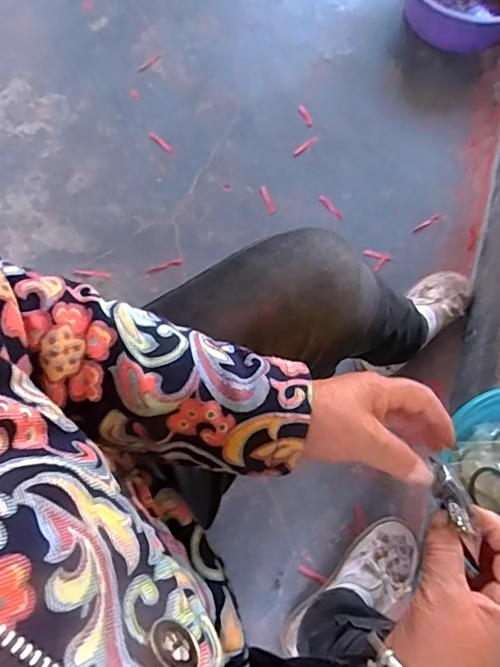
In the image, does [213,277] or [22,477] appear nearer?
[22,477]

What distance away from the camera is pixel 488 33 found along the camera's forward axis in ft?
3.46

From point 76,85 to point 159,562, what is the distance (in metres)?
1.04

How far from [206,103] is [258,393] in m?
0.87

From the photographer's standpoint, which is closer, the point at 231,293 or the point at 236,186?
the point at 231,293

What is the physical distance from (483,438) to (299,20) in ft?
3.06

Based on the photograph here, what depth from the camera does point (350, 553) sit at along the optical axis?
751 millimetres

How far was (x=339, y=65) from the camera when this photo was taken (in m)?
1.06

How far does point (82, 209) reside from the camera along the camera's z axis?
3.171 ft

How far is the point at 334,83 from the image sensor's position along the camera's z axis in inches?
41.29

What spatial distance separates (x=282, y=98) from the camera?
103.2 centimetres

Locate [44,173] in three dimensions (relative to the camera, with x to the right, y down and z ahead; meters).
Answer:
(-0.377, -0.293, 0.991)

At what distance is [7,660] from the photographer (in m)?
0.12

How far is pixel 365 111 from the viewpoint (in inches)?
40.58

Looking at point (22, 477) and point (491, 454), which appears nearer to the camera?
point (22, 477)

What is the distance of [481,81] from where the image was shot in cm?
106.8

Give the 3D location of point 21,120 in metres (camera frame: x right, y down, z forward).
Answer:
(-0.435, -0.407, 1.035)

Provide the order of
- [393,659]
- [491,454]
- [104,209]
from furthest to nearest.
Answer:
1. [104,209]
2. [491,454]
3. [393,659]

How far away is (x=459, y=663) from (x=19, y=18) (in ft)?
4.22

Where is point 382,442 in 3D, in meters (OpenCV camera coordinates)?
(0.082, 0.068, 0.324)

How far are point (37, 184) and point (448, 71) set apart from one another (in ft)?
2.78

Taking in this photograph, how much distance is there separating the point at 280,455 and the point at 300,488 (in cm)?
50.9

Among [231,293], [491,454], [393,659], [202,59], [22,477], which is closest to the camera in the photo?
[22,477]
